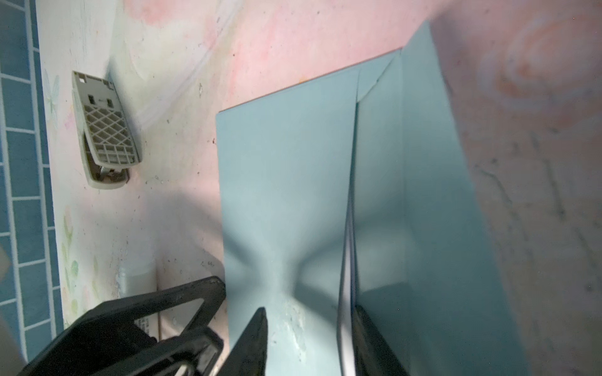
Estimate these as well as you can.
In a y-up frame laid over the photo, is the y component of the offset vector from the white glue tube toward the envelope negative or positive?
positive
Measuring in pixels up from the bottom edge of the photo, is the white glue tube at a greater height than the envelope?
no
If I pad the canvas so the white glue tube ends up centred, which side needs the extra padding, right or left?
left
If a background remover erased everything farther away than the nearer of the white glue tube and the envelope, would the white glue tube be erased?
yes
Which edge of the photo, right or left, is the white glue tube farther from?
right
